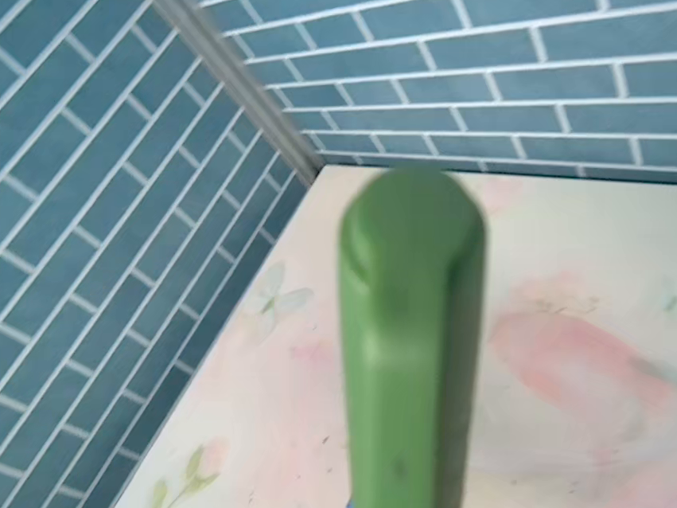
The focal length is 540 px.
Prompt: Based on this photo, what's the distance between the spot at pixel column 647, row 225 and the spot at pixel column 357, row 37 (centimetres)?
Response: The distance is about 34.4 cm.

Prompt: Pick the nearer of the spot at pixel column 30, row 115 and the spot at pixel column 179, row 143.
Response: That would be the spot at pixel column 30, row 115.

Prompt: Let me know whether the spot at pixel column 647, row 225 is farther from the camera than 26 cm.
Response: yes

